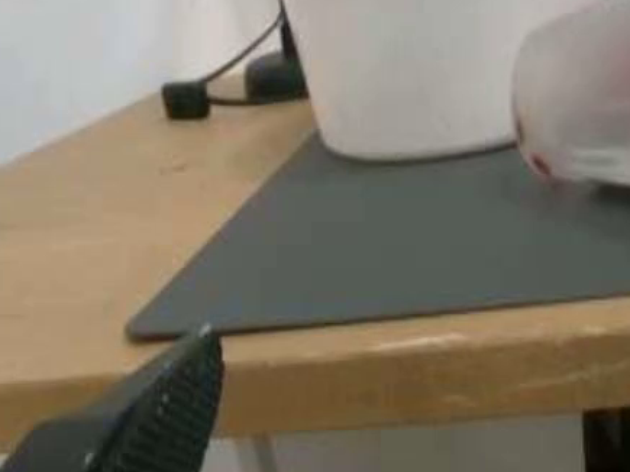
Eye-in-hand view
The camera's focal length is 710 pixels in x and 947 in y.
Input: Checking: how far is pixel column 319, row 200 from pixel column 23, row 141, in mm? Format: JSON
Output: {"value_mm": 749}
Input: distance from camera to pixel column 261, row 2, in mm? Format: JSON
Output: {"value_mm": 882}
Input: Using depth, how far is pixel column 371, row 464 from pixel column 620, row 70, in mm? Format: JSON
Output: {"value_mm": 836}
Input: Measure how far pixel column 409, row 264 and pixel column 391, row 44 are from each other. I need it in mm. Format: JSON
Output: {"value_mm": 128}
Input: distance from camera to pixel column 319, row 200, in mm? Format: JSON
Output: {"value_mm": 387}
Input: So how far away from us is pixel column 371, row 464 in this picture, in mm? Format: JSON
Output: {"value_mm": 1044}
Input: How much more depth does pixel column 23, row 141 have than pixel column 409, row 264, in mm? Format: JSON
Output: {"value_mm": 735}
